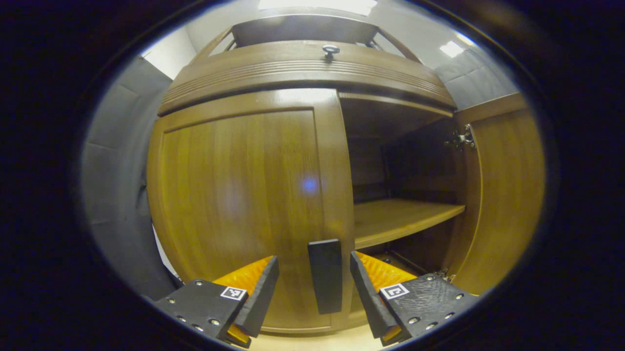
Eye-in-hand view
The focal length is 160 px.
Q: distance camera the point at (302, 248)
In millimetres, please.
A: 157 millimetres
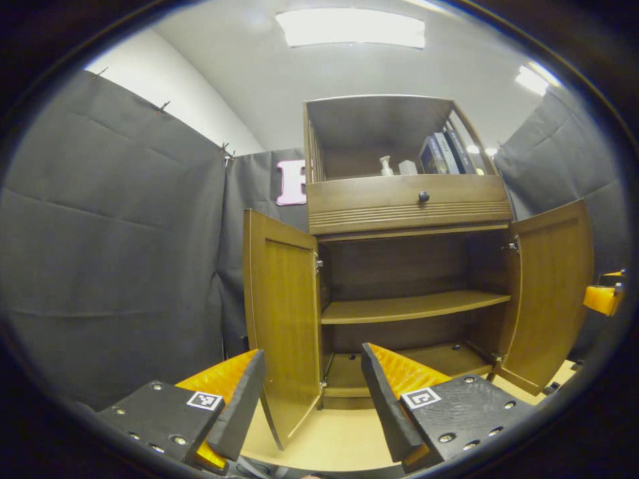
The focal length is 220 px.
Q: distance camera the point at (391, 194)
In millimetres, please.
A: 499 millimetres
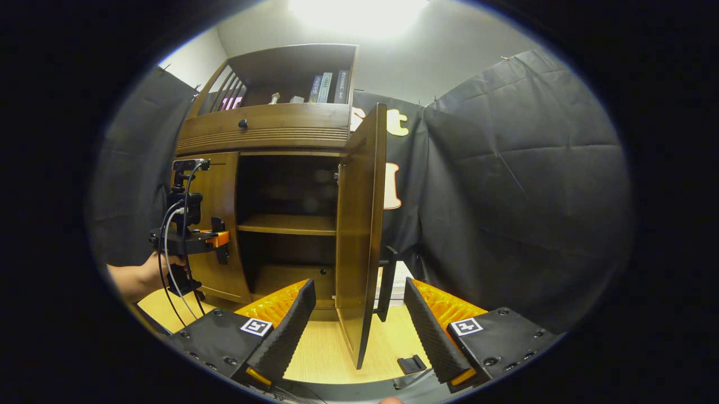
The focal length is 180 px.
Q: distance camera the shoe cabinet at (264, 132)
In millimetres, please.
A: 375 millimetres
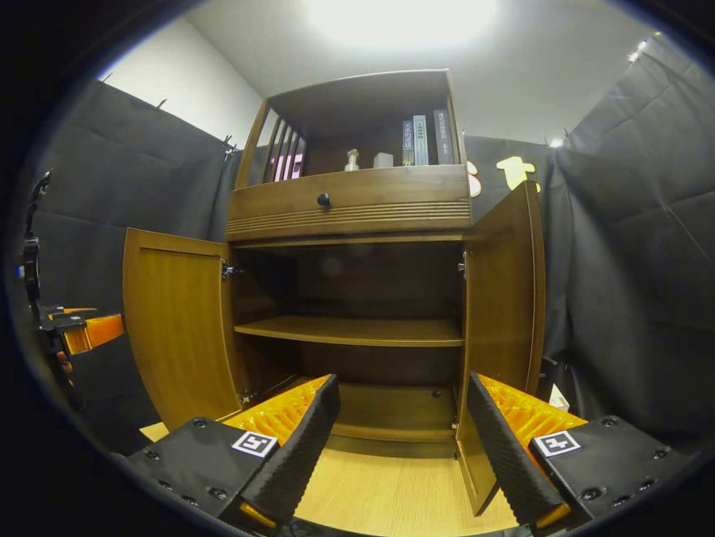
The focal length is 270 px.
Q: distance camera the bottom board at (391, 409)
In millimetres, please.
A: 673 millimetres
